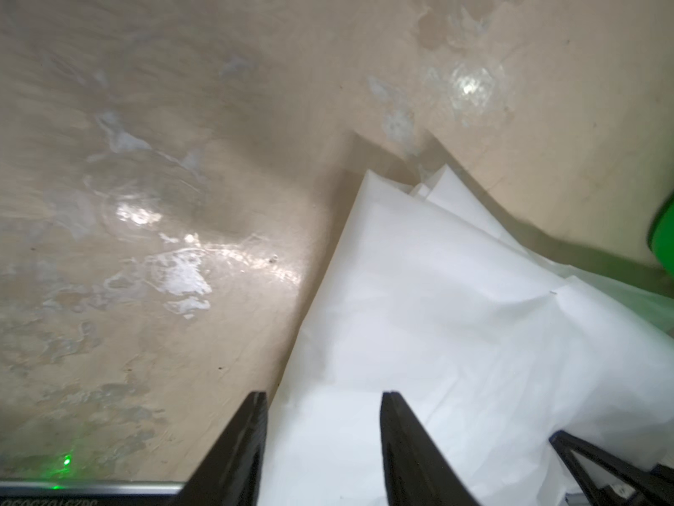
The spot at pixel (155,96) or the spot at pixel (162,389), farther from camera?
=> The spot at pixel (162,389) is the farther one.
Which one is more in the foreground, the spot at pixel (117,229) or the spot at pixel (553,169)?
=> The spot at pixel (117,229) is closest.
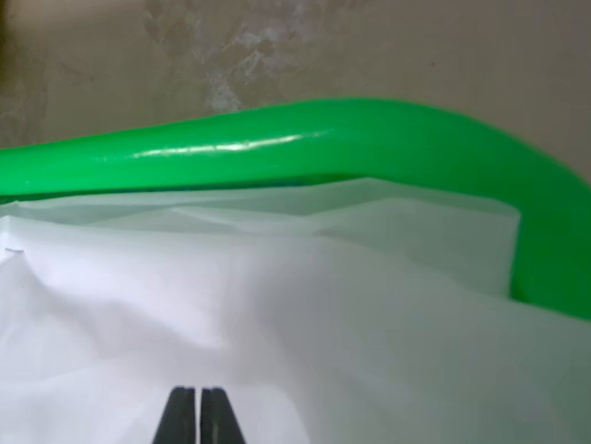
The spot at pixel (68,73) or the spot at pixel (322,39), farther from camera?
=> The spot at pixel (68,73) is the farther one.
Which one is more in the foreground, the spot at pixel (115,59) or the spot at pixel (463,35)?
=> The spot at pixel (463,35) is closest.
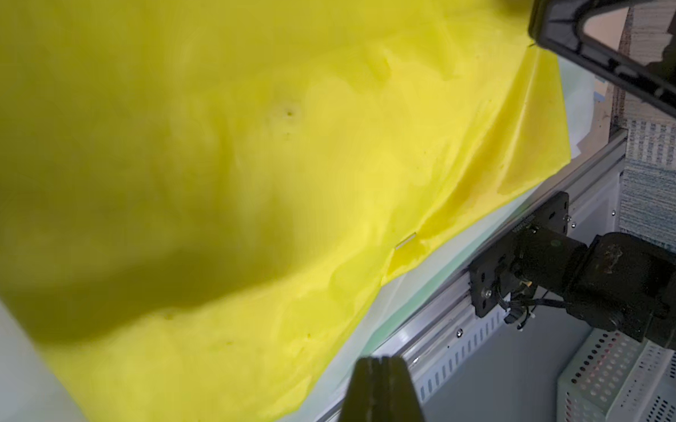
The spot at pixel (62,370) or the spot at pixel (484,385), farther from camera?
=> The spot at pixel (484,385) is the farther one.
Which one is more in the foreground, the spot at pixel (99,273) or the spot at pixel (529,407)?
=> The spot at pixel (99,273) is closest.
